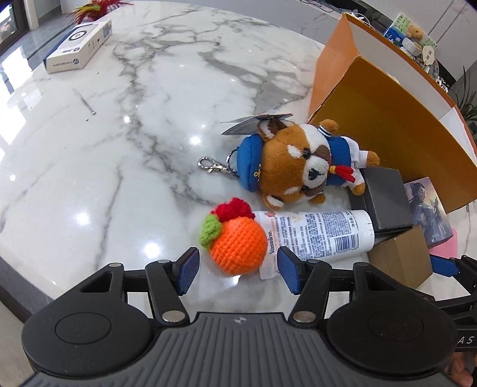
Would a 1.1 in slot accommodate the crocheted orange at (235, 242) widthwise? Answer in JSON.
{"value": false}
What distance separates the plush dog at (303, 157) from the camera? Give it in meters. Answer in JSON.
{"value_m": 0.156}
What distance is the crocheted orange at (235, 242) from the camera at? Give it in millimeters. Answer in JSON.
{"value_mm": 144}
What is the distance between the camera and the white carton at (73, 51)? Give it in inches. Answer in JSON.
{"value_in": 7.3}
